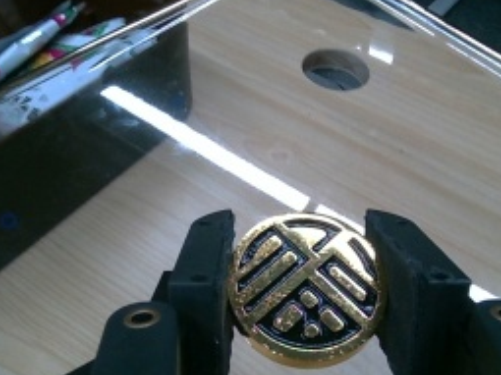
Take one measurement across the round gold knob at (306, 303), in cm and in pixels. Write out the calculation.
True span ≈ 3.2 cm
Edge pixels: (306, 214), (306, 366)
Apparent span = 366 - 214 = 152 px
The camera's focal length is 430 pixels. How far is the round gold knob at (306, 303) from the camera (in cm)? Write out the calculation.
Depth = focal length · true span / apparent span = 430 · 3.2 / 152 = 9.1 cm
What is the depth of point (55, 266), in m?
0.205
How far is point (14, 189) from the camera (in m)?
0.184
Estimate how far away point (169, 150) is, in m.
0.255
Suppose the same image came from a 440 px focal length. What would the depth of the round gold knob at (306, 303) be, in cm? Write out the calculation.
Depth = focal length · true span / apparent span = 440 · 3.2 / 152 = 9.3 cm
